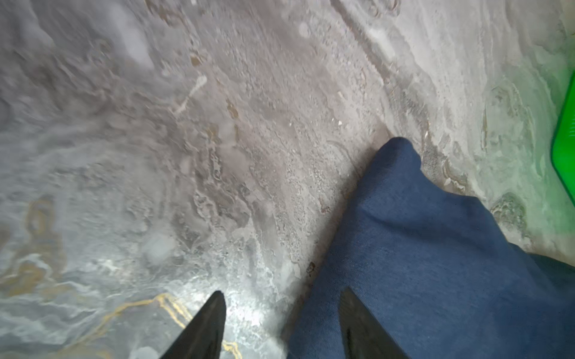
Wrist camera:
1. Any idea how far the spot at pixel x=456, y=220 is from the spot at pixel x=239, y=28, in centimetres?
About 24.7 cm apart.
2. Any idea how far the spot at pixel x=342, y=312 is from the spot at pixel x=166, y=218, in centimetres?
About 10.9 cm apart.
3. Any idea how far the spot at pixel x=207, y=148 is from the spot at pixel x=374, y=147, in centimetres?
About 14.5 cm apart.
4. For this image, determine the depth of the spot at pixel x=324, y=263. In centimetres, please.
Looks like 15.9 cm.
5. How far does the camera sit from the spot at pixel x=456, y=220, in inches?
Its depth is about 7.8 in.
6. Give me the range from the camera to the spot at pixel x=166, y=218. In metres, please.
0.124 m or so.
